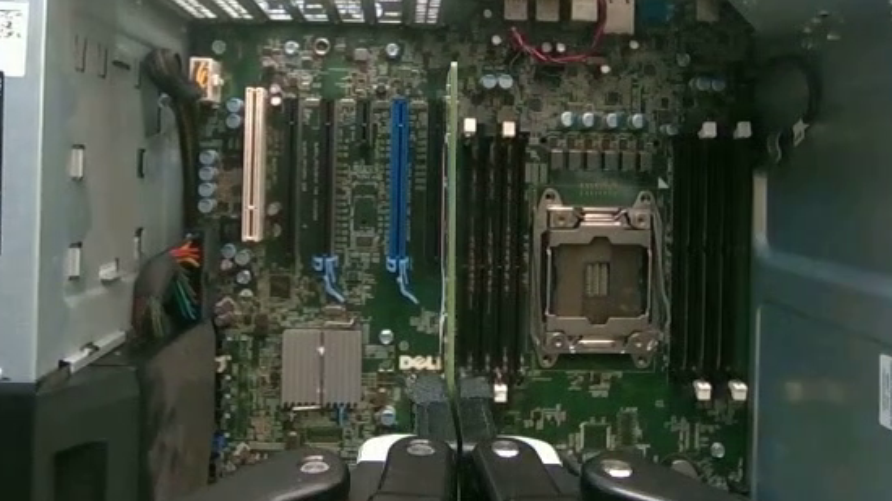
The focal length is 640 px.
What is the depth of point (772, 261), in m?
0.36
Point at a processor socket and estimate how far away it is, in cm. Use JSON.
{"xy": [597, 266], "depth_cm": 37.0}
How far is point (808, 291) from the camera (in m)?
0.32
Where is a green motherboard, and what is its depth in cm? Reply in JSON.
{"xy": [394, 172], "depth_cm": 36.5}
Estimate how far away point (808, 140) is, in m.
0.33
